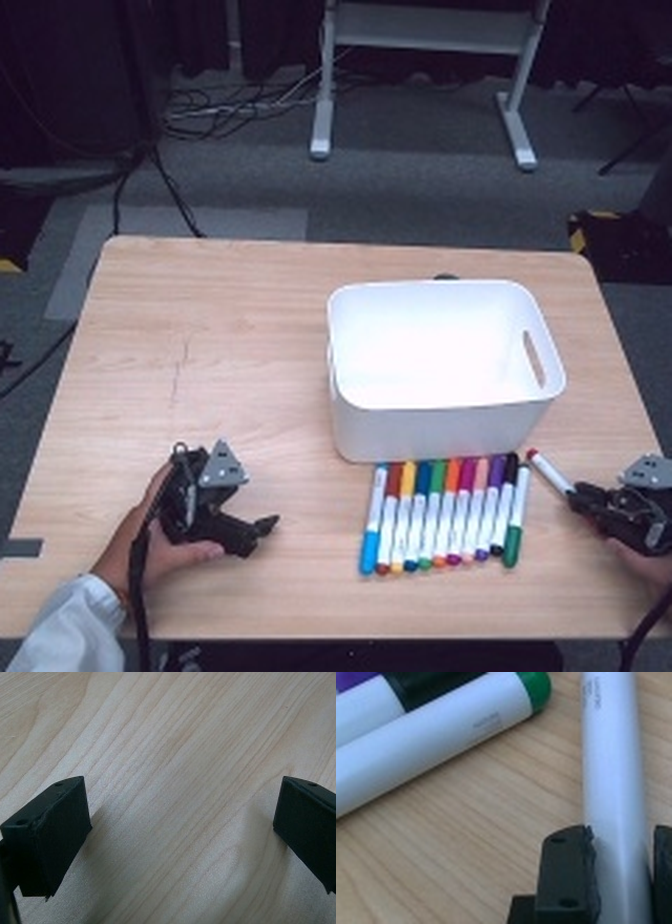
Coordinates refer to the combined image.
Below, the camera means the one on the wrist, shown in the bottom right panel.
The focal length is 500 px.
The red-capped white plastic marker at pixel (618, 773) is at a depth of 106 mm.
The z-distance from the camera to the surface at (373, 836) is 133 mm.
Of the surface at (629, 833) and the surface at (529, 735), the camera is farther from the surface at (529, 735).
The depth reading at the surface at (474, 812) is 132 mm.
